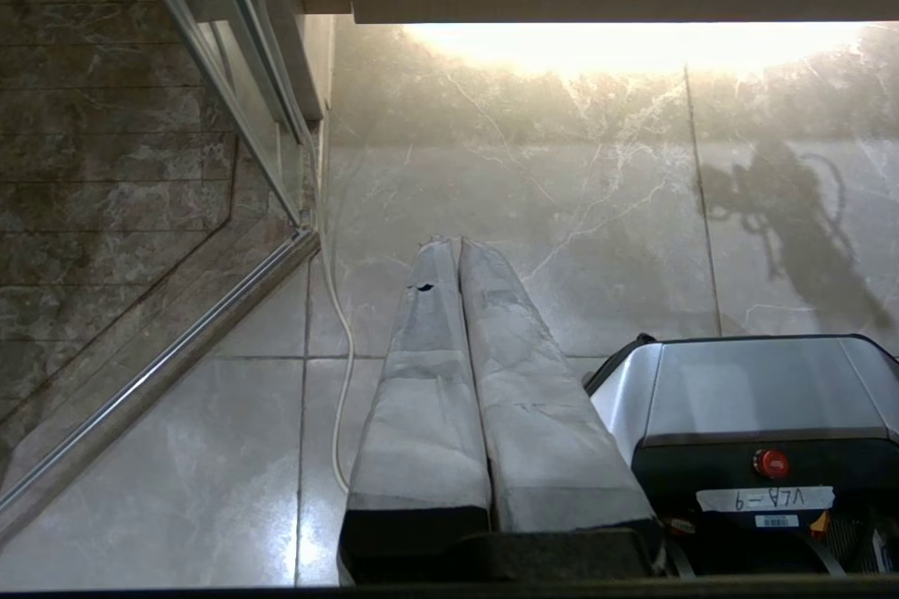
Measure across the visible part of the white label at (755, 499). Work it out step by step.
Physical span ≈ 12.6 cm
Opposite edges: (698, 501), (834, 497)
Apparent span = √((834 − 698)² + (501 − 497)²) = 136 px
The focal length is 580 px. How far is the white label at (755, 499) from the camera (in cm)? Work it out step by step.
Depth = focal length × physical span / apparent span = 580 × 12.6 / 136 = 53.7 cm
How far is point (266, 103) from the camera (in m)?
0.631
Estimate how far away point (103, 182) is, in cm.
85.4
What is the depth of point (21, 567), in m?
0.749
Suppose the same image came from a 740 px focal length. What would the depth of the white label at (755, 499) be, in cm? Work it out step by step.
Depth = focal length × physical span / apparent span = 740 × 12.6 / 136 = 68.6 cm
